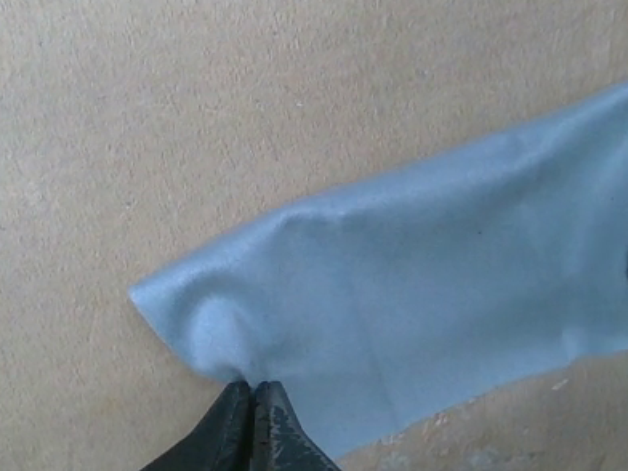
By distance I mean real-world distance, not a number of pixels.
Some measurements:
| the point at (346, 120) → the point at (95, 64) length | 5.9 centimetres |
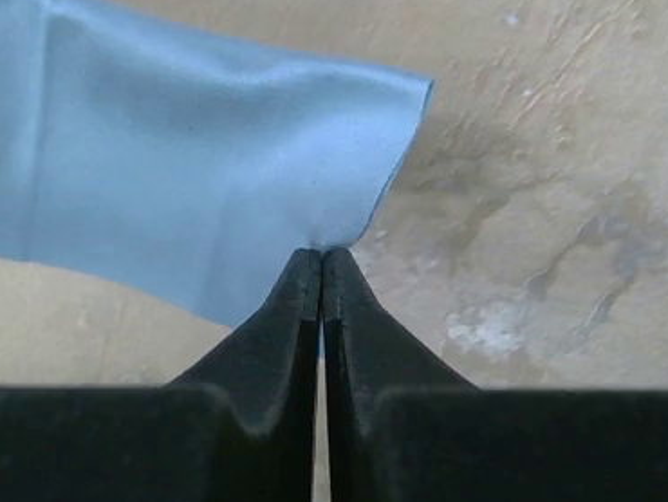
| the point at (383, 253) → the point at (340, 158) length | 7.1 centimetres |
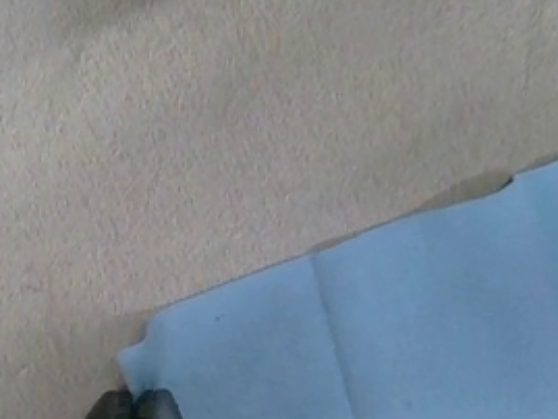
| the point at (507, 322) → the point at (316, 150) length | 5.4 centimetres |
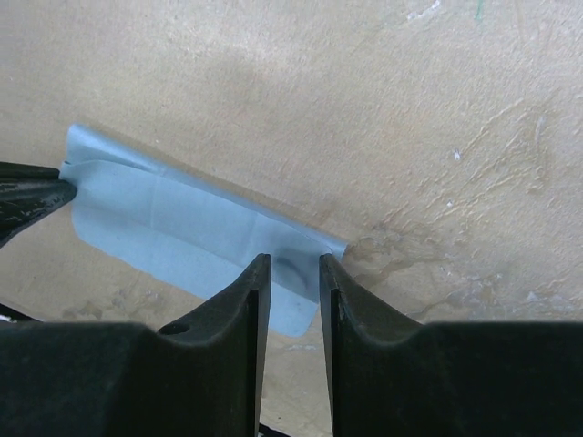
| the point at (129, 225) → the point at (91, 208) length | 2.2 centimetres |
